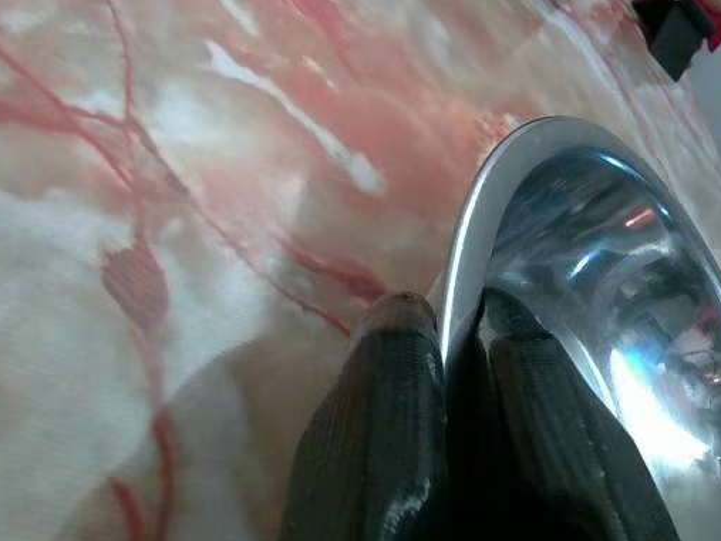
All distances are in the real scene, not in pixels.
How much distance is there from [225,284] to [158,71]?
0.07 meters

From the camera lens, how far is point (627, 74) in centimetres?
54.0

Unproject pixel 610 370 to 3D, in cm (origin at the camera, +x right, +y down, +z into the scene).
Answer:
(8.5, 3.4, 18.9)

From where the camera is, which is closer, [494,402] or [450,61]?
[494,402]

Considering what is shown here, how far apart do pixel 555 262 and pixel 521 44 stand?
0.26 meters

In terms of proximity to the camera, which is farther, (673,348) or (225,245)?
(673,348)

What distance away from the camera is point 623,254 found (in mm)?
177

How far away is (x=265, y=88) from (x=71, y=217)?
0.282ft

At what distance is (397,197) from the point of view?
21.4 cm

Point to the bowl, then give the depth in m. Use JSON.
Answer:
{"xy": [623, 356], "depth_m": 0.190}

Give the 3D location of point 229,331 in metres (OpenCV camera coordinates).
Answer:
(-0.032, 0.015, 0.145)

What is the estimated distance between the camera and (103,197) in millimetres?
141

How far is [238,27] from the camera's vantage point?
0.20 m

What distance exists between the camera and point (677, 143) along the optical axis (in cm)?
54.9

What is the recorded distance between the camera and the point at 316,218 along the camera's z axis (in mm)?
183

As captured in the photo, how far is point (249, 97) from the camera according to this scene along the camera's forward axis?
0.623ft

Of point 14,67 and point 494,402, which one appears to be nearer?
point 494,402

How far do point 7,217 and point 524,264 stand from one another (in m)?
0.13
